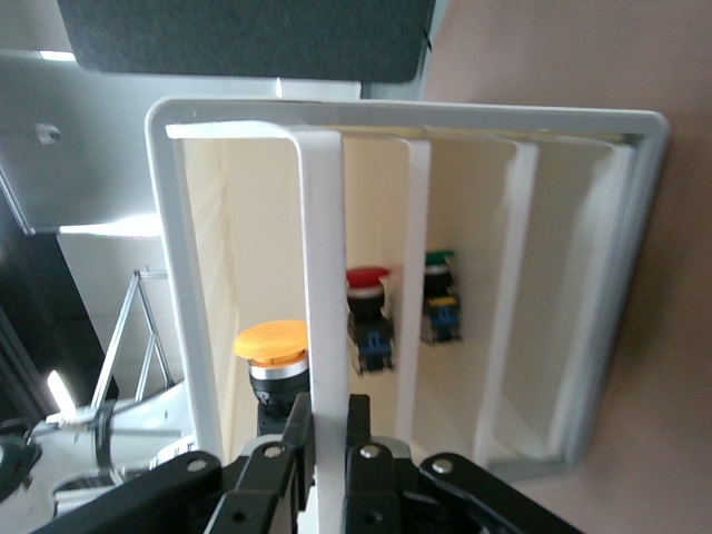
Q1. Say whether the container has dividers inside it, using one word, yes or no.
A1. Yes

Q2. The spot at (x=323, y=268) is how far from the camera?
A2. 130 mm.

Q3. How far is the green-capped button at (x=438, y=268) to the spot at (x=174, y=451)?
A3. 467 mm.

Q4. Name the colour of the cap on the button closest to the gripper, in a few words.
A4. Yellow-orange

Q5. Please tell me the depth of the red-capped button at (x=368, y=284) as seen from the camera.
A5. 316 mm.

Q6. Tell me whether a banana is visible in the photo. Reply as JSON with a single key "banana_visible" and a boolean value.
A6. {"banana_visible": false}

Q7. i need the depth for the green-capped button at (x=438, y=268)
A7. 360 mm.

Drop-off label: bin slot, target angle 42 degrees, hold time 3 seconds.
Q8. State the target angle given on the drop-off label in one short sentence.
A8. The target angle is 42 degrees.

